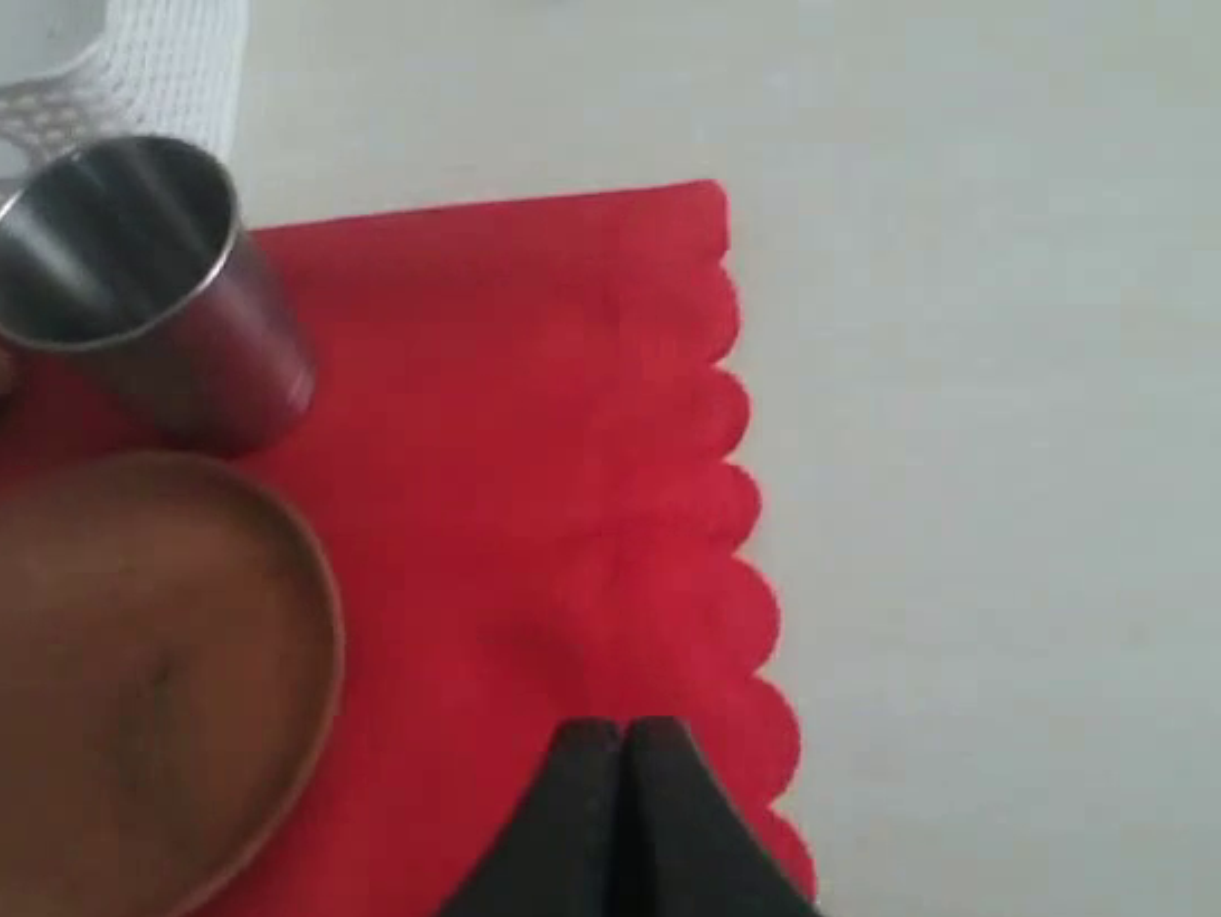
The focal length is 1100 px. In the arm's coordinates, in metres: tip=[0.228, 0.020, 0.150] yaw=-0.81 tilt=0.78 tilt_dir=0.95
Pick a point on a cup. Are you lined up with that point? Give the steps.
Cup: at (119, 267)
Spot straight below the gripper: (726, 900)
Offset right in the image ≈ -0.182 m
Offset up in the image ≈ 0.183 m
Image right, in the arm's axes = (cos(yaw), sin(yaw)) = (cos(-0.81), sin(-0.81)) = (0.689, -0.724)
Image up, in the arm's axes = (-sin(yaw), cos(yaw)) = (0.724, 0.689)
Move = offset right * image right + offset up * image up = -0.182 * (0.689, -0.724) + 0.183 * (0.724, 0.689) = (0.007, 0.258) m
Goal = tip + move = (0.228, 0.020) + (0.007, 0.258) = (0.235, 0.278) m
Distance to move = sqrt(0.007^2 + 0.258^2) = 0.258 m
Lined up (within 0.02 m)? 0.258 >= 0.02, so no
